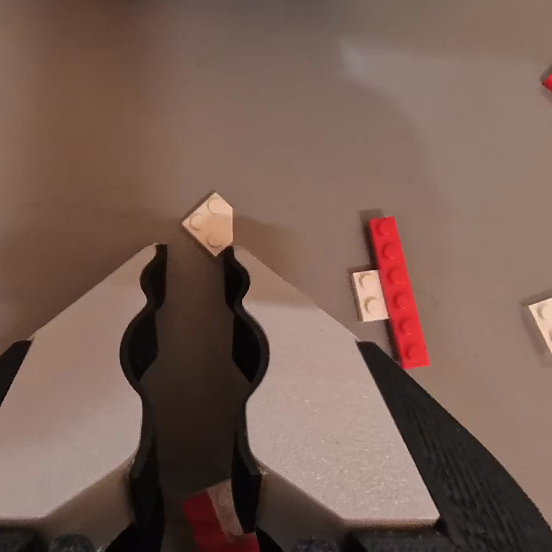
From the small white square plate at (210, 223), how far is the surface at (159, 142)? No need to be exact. about 3 cm
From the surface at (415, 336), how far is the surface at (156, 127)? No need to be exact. about 11 cm
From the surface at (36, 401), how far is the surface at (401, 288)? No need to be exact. about 12 cm
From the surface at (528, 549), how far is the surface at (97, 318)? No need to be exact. about 8 cm
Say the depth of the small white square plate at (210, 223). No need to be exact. about 16 cm
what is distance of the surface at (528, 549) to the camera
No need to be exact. about 7 cm
